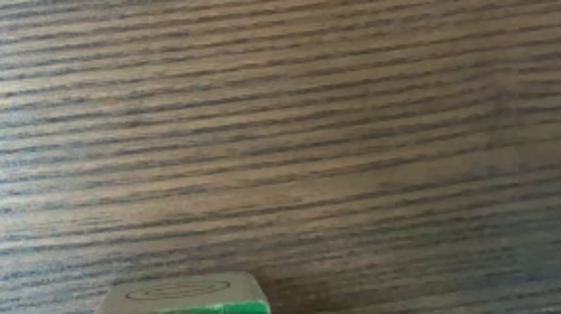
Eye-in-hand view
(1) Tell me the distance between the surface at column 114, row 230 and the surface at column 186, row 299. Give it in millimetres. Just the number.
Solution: 29
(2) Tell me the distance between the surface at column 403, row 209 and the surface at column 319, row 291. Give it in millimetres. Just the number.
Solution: 25
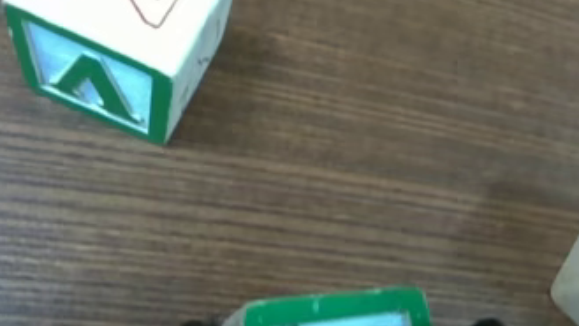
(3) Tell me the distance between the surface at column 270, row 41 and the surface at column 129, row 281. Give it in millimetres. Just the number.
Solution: 66
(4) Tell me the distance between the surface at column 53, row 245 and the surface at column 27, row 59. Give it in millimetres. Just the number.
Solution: 35
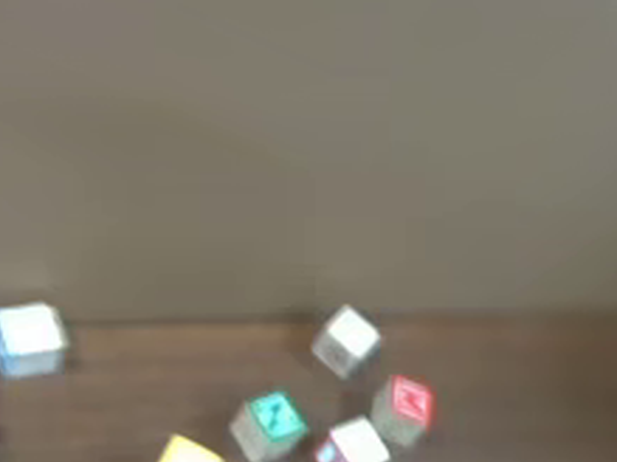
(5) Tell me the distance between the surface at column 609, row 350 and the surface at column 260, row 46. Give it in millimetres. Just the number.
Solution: 460
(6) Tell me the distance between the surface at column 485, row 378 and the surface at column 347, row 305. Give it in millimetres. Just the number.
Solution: 122
